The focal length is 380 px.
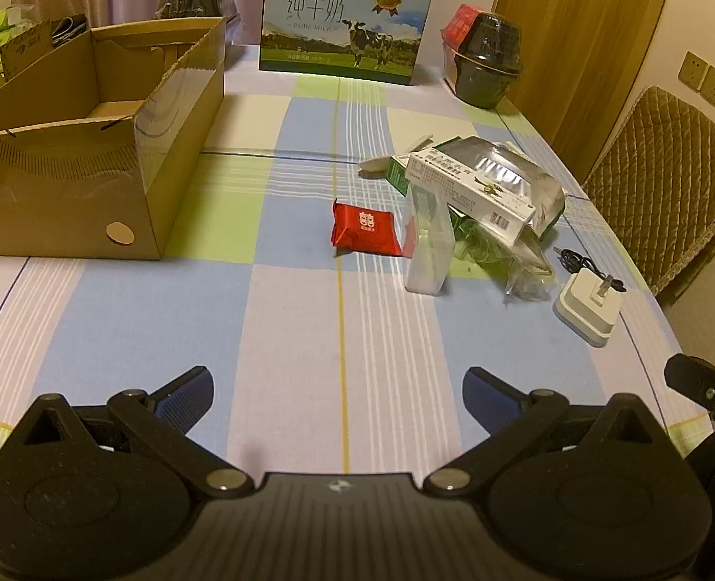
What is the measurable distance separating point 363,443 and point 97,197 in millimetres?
243

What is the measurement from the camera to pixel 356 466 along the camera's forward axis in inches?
8.14

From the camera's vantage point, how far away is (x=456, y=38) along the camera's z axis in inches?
22.06

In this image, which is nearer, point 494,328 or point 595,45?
point 494,328

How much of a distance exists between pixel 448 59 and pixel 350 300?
569 mm

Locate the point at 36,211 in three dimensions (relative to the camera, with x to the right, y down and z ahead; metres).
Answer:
(-0.249, -0.059, 0.213)

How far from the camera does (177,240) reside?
29.6 cm

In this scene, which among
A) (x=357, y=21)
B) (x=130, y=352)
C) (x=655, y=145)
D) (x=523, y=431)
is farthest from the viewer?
(x=655, y=145)

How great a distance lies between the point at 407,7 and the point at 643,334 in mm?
579

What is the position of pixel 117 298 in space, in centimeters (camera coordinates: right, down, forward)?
(-18.0, 0.7, 24.7)

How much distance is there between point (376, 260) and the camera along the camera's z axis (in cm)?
32.1

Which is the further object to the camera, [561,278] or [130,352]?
[561,278]

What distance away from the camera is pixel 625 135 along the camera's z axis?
75.7 centimetres

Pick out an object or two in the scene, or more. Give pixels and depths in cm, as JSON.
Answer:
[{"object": "snack packet", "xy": [364, 229], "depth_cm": 31.3}, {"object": "plug adapter", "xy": [586, 308], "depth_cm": 29.1}, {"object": "cardboard box", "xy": [91, 157], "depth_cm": 19.4}, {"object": "milk carton", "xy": [346, 24], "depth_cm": 51.5}, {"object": "worktop", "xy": [142, 321], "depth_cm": 24.0}]

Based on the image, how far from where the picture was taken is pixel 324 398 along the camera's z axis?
233mm

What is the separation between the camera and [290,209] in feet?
1.137

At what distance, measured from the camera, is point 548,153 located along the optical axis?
551mm

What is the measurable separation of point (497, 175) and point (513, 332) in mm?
171
